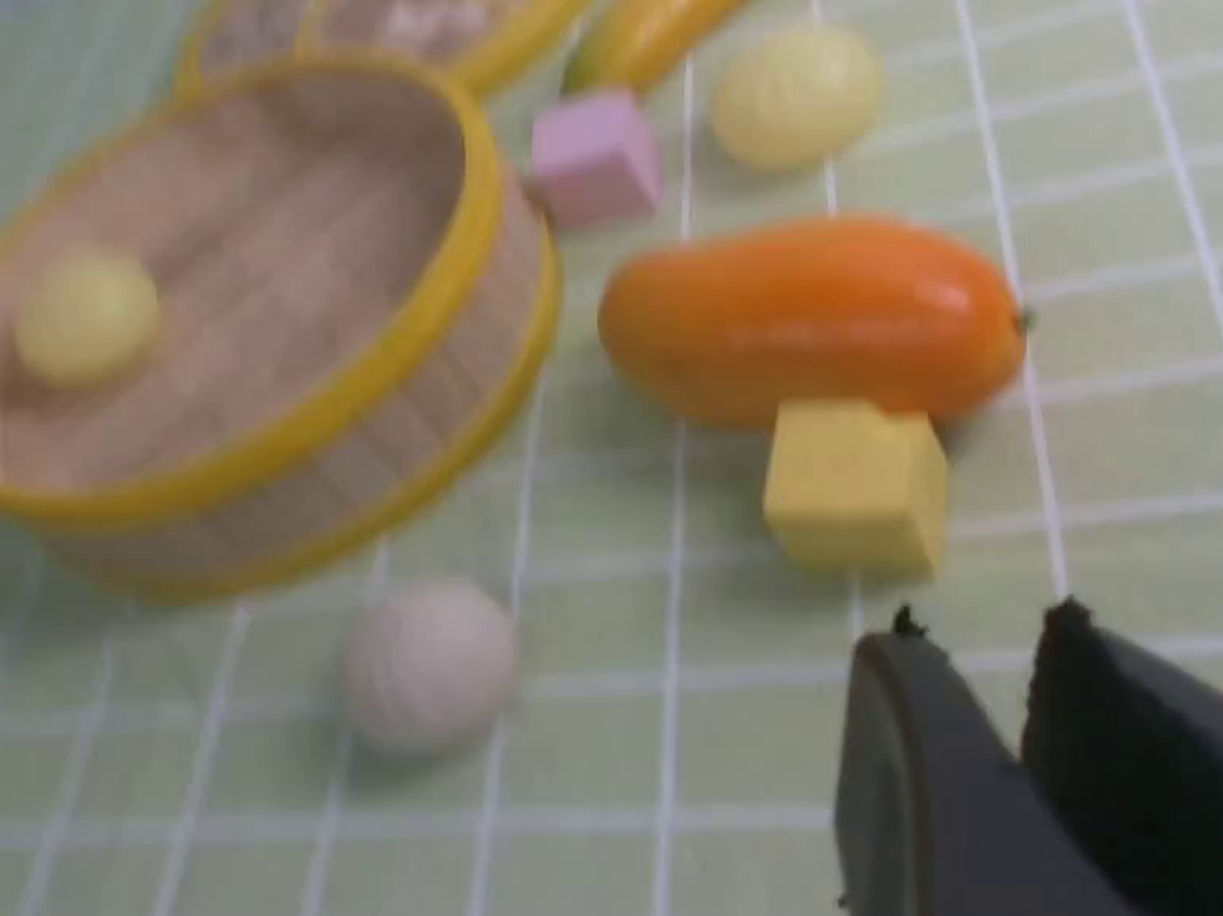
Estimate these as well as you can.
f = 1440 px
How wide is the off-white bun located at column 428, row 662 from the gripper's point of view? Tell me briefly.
0.048 m or so.
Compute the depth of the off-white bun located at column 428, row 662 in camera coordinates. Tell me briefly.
Roughly 0.386 m.
